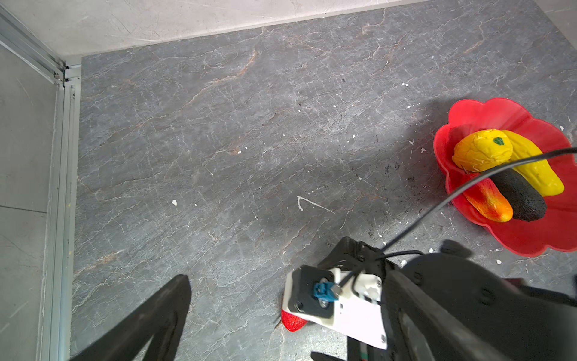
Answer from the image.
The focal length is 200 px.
<question>The gripper needs to line up with the fruit bowl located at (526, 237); what side-to-side move does that take, in inches?</question>
<answer>14.8 inches right, more or less.</answer>
<question>Moving forward 10 inches along where it's aimed, does the hand stay short of the fruit bowl? (Y/N)</question>
<answer>N.</answer>
